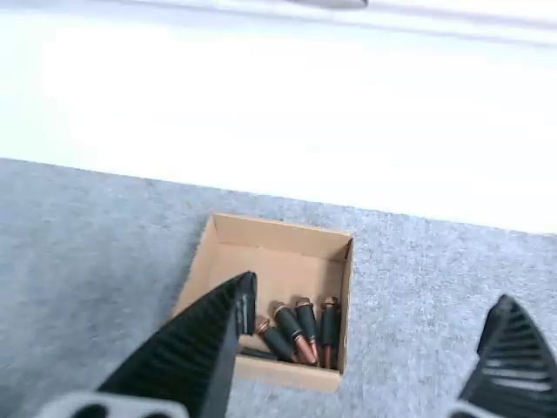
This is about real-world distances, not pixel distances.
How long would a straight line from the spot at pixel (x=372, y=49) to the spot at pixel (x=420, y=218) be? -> ~22.4 cm
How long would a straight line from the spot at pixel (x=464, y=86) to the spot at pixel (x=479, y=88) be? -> ~1.3 cm
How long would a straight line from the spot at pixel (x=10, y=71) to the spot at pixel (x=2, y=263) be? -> ~21.1 cm
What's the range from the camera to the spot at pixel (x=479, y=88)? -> ~35.7 cm
